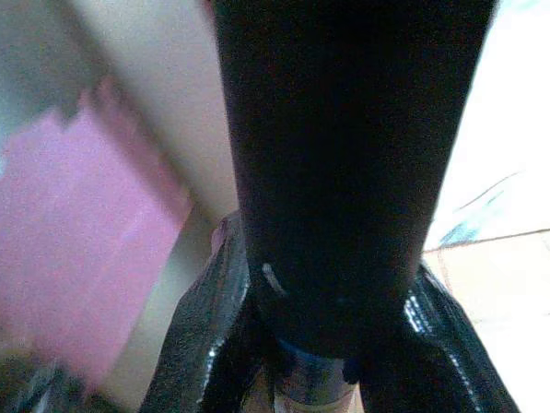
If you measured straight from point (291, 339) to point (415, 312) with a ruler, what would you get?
Roughly 2 cm.
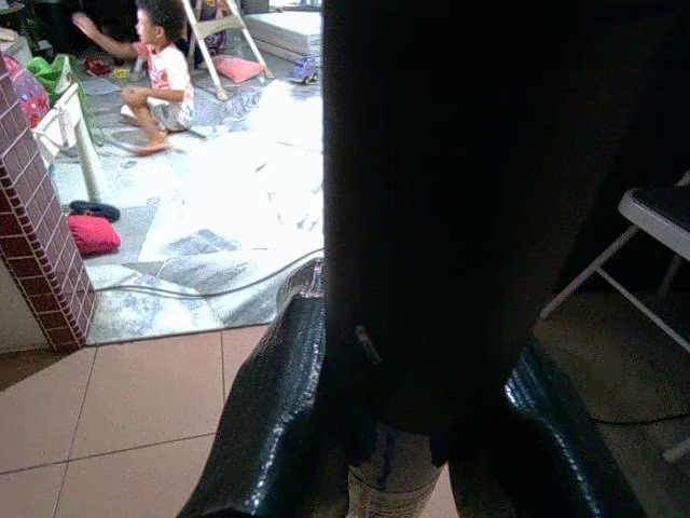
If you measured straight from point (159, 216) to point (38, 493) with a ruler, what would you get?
Roughly 90 cm.
